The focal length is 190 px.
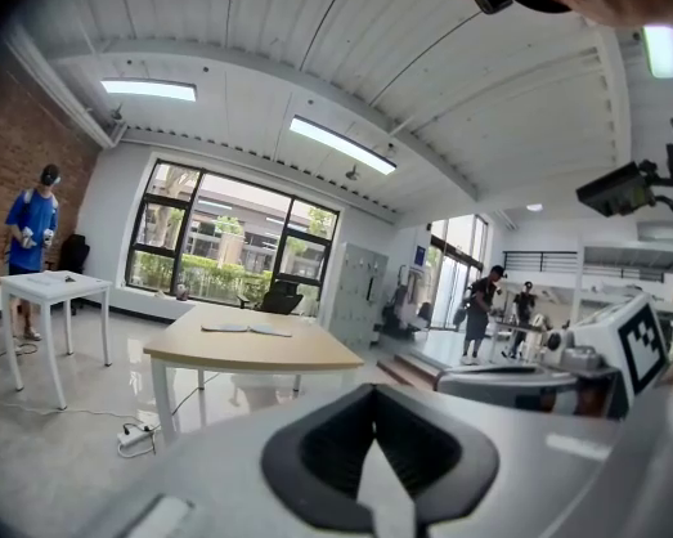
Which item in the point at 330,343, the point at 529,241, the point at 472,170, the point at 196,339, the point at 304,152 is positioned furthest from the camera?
the point at 529,241

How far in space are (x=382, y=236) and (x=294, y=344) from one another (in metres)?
3.309

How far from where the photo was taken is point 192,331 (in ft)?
2.759

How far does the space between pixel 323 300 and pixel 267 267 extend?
3.916 feet

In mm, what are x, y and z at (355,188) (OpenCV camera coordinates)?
(320, -1448, 3348)

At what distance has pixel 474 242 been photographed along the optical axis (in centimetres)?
490.6

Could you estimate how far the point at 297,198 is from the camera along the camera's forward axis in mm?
3553

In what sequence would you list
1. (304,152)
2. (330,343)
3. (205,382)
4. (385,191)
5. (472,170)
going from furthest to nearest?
(385,191) → (304,152) → (472,170) → (205,382) → (330,343)

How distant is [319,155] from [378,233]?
192.1 centimetres

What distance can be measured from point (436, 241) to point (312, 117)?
4.228 meters

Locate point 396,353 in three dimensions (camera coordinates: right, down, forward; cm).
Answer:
(101.2, 144.0, 297.5)

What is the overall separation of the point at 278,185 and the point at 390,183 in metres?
1.862

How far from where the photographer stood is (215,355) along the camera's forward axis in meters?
0.670

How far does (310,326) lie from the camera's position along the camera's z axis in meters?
1.510

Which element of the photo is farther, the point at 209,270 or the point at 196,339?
the point at 209,270

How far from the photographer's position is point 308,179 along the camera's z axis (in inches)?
124.93

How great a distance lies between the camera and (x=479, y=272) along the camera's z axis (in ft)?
15.937

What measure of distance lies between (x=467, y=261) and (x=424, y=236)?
1.977 meters

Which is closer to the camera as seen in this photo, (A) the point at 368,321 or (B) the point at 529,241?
(A) the point at 368,321

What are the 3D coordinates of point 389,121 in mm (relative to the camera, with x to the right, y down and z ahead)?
(467, -1463, 1621)

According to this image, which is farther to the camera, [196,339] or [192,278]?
[192,278]

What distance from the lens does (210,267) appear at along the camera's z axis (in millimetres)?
3100

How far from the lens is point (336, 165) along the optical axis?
2.766m
